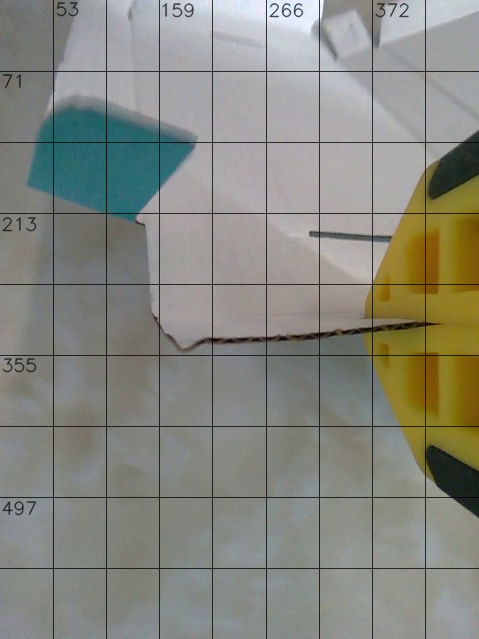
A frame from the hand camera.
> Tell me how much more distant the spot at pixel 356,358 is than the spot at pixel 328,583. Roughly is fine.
About 3 cm further away.
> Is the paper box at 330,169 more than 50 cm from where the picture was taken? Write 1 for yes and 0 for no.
0
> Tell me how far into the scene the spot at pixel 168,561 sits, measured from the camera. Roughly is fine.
Approximately 19 cm.
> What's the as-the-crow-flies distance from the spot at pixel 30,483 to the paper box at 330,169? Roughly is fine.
It's about 24 cm.
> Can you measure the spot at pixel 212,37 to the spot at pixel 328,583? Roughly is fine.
Best guess: 33 cm.
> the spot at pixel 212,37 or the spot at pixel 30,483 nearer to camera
The closer one is the spot at pixel 30,483.
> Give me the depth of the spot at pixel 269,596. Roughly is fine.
The camera is 17 cm from the spot at pixel 269,596.
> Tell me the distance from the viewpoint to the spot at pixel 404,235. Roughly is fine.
It's roughly 7 cm from the lens.
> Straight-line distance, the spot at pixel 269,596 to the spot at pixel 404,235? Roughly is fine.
It's about 17 cm.
